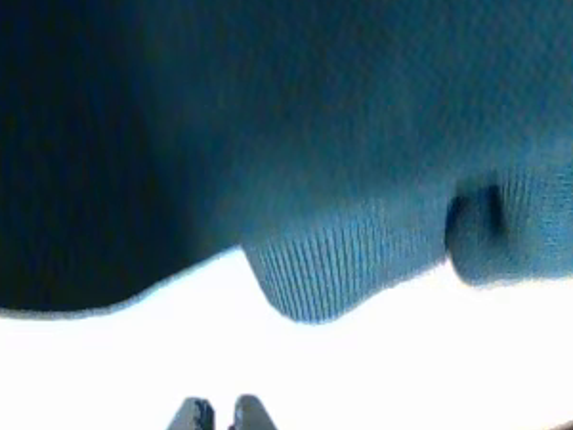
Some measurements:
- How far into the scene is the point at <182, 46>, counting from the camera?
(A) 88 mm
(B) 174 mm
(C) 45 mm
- A
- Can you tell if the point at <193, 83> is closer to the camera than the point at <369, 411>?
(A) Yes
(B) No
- A
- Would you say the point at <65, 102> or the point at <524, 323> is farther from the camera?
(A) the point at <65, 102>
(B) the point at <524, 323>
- B
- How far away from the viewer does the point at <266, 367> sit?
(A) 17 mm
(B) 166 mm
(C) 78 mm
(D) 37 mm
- B
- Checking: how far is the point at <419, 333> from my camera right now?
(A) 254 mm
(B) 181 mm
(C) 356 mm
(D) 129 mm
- B
